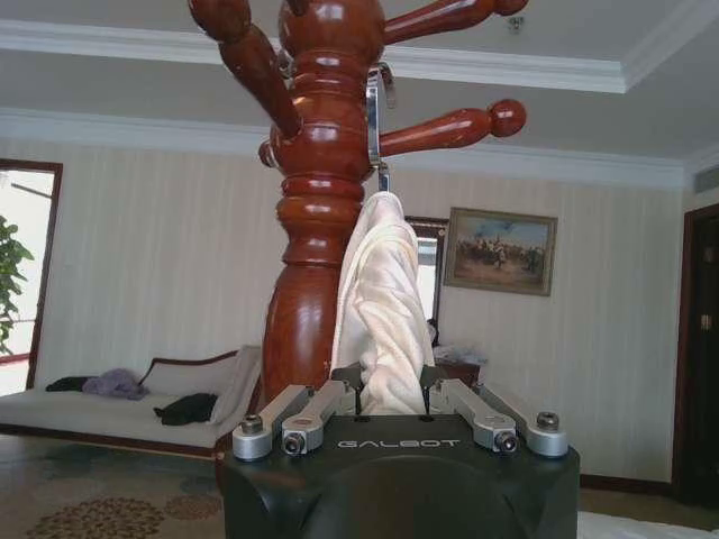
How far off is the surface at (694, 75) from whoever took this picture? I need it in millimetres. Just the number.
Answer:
2237
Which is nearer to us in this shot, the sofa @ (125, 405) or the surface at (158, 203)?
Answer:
sofa @ (125, 405)
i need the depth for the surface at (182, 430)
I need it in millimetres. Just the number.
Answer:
2629
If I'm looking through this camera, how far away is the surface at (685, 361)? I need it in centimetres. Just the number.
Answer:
321.1
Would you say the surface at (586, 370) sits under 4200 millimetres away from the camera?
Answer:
yep
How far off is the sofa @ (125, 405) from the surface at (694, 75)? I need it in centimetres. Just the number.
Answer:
376.4
